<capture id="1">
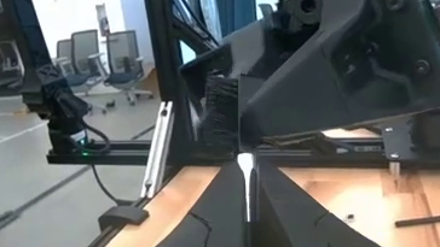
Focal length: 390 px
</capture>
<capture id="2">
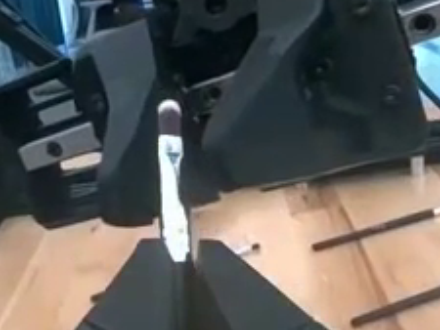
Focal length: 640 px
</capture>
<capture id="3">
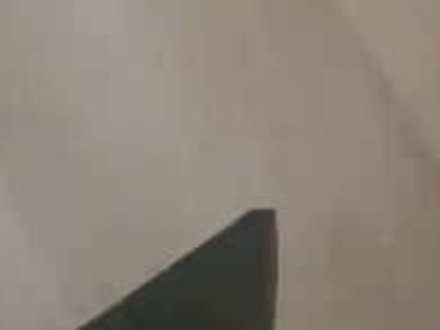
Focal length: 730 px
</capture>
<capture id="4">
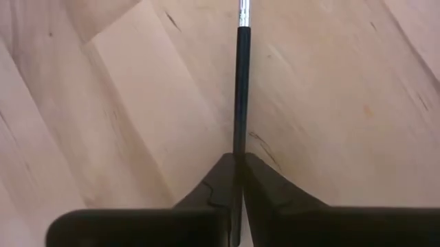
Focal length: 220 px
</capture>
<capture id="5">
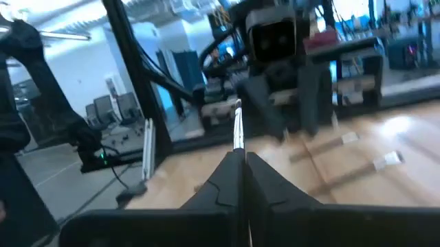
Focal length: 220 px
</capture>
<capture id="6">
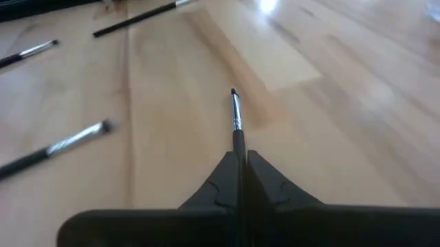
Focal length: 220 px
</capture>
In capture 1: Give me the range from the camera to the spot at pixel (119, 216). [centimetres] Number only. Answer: 47.4
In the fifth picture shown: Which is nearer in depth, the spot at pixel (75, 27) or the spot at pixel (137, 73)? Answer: spot at pixel (137, 73)
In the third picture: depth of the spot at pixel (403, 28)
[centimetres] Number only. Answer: 17.6
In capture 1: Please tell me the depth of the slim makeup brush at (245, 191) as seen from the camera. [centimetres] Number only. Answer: 8.8
